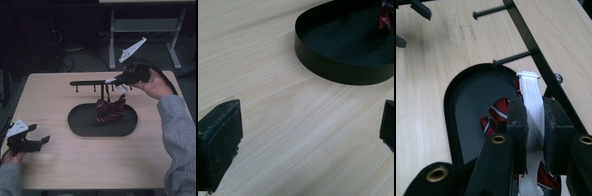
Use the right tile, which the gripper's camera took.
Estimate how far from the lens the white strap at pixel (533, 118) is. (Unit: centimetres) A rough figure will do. 9 centimeters
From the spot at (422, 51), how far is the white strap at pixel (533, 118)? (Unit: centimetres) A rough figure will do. 39 centimeters
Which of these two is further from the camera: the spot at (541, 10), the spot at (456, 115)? the spot at (541, 10)
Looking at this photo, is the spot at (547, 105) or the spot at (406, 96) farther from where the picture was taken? the spot at (406, 96)
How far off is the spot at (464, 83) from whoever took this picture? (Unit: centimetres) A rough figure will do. 37 centimeters
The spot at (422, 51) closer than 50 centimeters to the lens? yep
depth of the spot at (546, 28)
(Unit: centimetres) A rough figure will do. 44 centimeters
